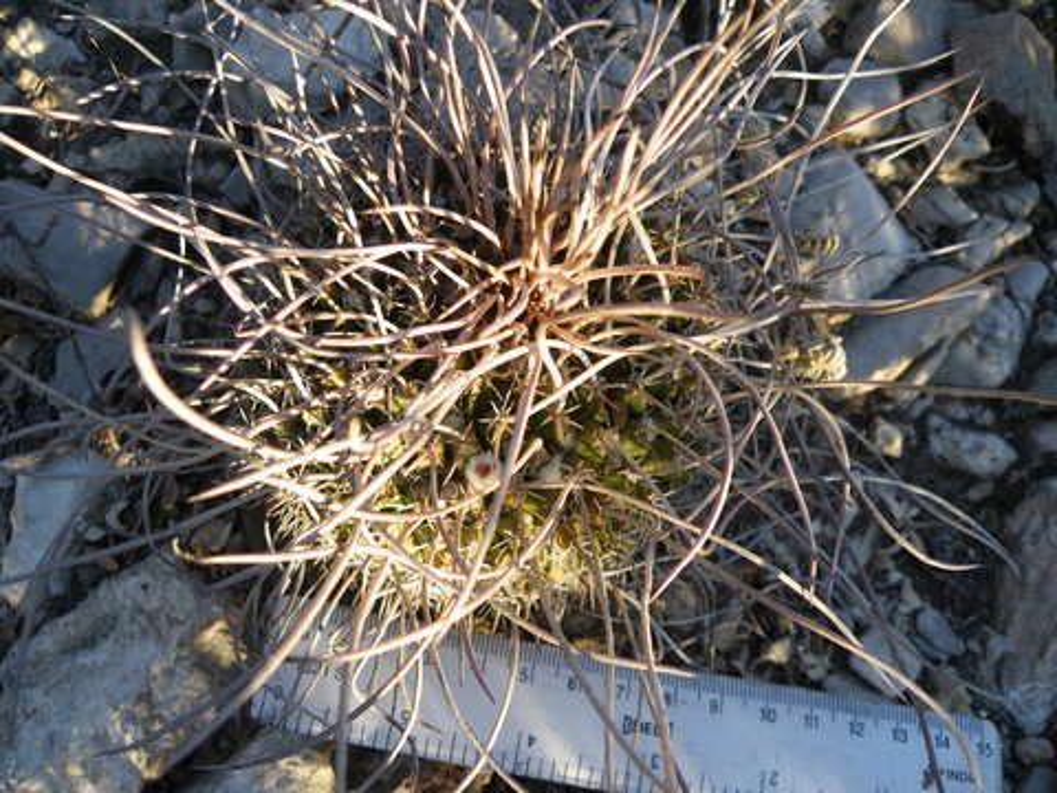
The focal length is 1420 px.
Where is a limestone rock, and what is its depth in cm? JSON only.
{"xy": [908, 327], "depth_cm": 34.5}
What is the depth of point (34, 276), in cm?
33.6
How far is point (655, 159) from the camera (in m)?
0.272
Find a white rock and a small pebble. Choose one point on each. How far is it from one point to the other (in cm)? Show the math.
White rock: pixel (291, 64), depth ≈ 32.7 cm
Small pebble: pixel (970, 448), depth ≈ 34.5 cm
Offset across the image ≈ 18.5 cm
Depth offset = 34.5 − 32.7 = 1.8 cm
Distance = √(offset across the image² + depth offset²) = √(18.5² + 1.8²) = 18.6 cm
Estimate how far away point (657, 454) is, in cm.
29.0
